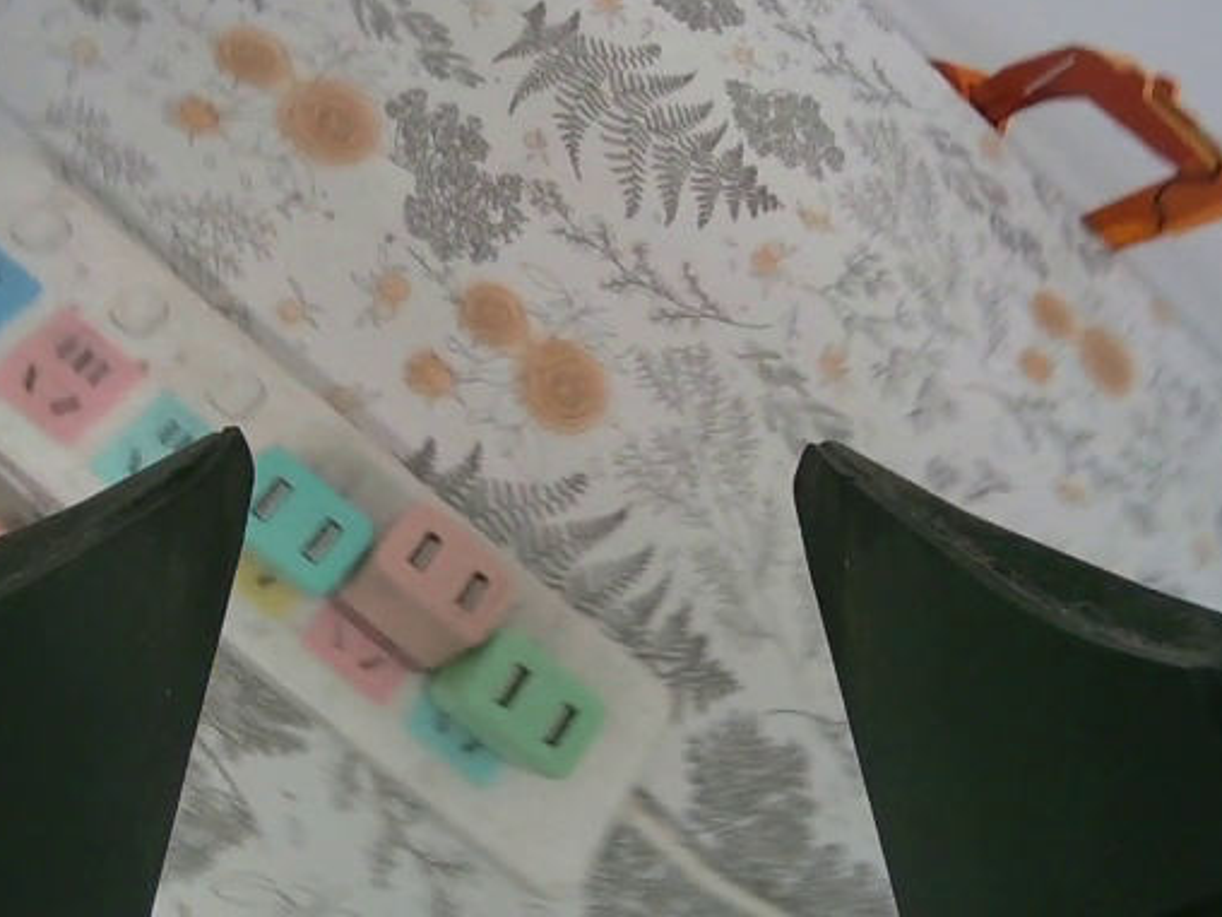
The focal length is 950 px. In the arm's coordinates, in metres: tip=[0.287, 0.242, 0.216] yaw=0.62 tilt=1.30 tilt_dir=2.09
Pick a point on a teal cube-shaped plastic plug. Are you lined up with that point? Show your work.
Teal cube-shaped plastic plug: pixel (503, 689)
Spot straight below the gripper: (345, 588)
Offset right in the image: about 0.043 m
Offset up in the image: about -0.027 m
Image right, in the arm's axes = (cos(yaw), sin(yaw)) = (cos(0.62), sin(0.62)) = (0.814, 0.581)
Image up, in the arm's axes = (-sin(yaw), cos(yaw)) = (-0.581, 0.814)
Move = offset right * image right + offset up * image up = 0.043 * (0.814, 0.581) + (-0.027) * (-0.581, 0.814) = (0.051, 0.003) m
Goal = tip + move = (0.287, 0.242) + (0.051, 0.003) = (0.338, 0.245) m
Distance to move = sqrt(0.051^2 + 0.003^2) = 0.051 m
Lined up (within 0.02 m)? 0.051 >= 0.02, so no
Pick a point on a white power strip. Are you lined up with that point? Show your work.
White power strip: pixel (181, 376)
Spot straight below the gripper: (345, 588)
Offset right in the image: about -0.054 m
Offset up in the image: about 0.068 m
Image right, in the arm's axes = (cos(yaw), sin(yaw)) = (cos(0.62), sin(0.62)) = (0.814, 0.581)
Image up, in the arm's axes = (-sin(yaw), cos(yaw)) = (-0.581, 0.814)
Move = offset right * image right + offset up * image up = -0.054 * (0.814, 0.581) + 0.068 * (-0.581, 0.814) = (-0.083, 0.024) m
Goal = tip + move = (0.287, 0.242) + (-0.083, 0.024) = (0.204, 0.266) m
Distance to move = sqrt((-0.083)^2 + 0.024^2) = 0.086 m
Lined up (within 0.02 m)? 0.086 >= 0.02, so no
